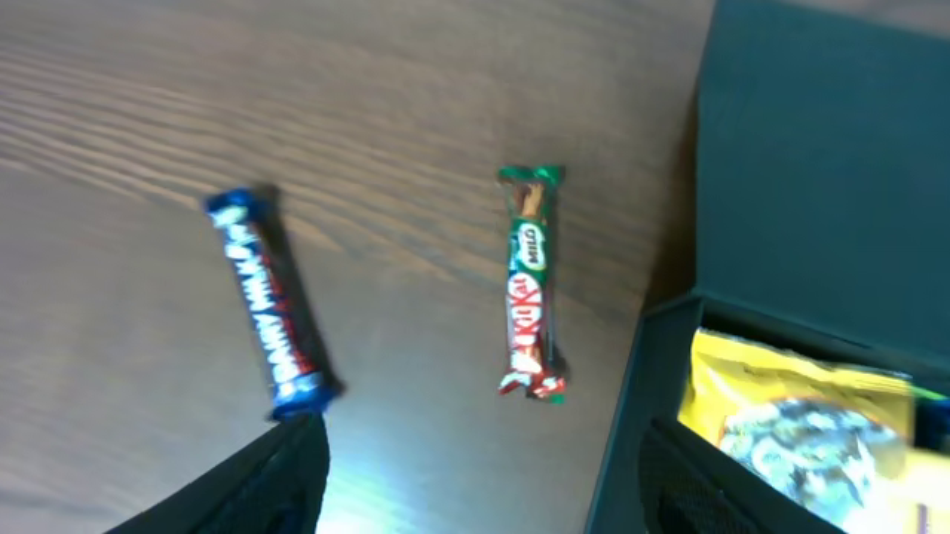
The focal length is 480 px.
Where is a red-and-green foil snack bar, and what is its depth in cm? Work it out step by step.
Pixel: (530, 282)
Edges: (532, 168), (533, 398)
Span in the image = sqrt((533 - 532)^2 + (398 - 168)^2) = 230 px
True span: about 13.3 cm
Distance = focal length * true span / span in the image = 480 * 13.3 / 230 = 27.8 cm
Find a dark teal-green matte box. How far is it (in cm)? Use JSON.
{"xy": [831, 149], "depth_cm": 28.7}
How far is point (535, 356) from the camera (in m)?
0.260
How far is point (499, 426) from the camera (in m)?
0.279
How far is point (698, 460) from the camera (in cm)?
7.2
